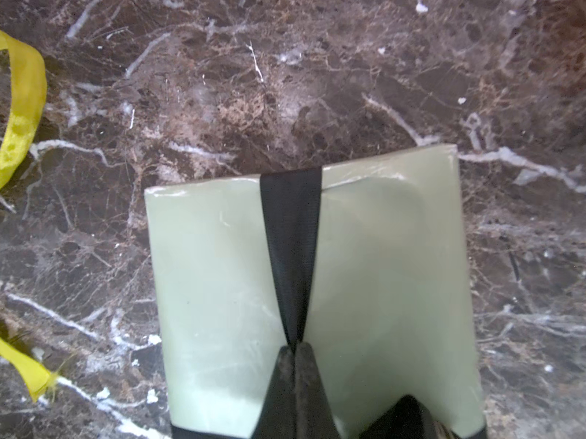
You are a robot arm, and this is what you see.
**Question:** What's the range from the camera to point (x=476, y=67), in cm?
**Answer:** Approximately 14.2 cm.

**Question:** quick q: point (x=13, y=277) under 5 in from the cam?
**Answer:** No

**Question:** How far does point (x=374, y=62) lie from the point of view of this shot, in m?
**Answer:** About 0.149 m.

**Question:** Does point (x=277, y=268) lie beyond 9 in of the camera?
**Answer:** No

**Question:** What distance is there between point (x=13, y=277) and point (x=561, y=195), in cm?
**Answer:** About 37.6 cm apart.

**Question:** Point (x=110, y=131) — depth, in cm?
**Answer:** 17.5 cm or so.

